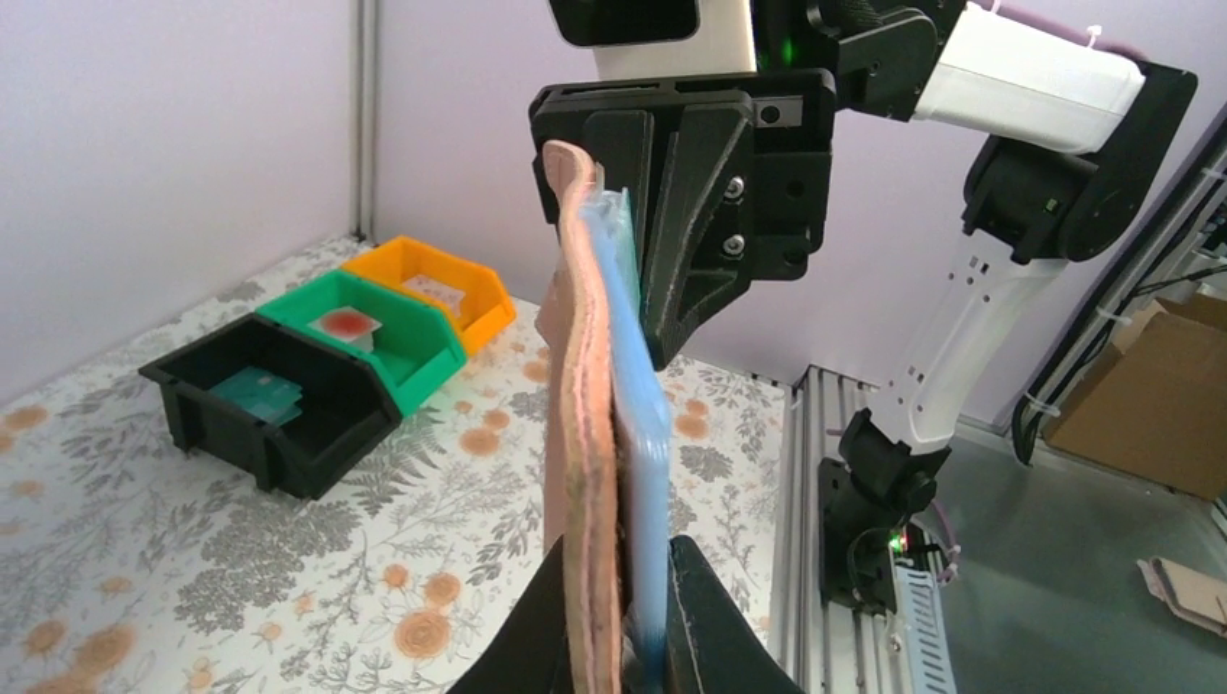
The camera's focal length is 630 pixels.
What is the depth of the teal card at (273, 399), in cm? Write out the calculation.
Real size ≈ 7.7 cm
Endpoints: (229, 377), (300, 413)
Apparent size = √((300 - 229)² + (413 - 377)²) = 80 px
Depth = focal length × real size / apparent size = 630 × 7.7 / 80 = 60.6 cm
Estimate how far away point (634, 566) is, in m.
0.067
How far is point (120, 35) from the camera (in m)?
0.546
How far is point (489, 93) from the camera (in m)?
0.851
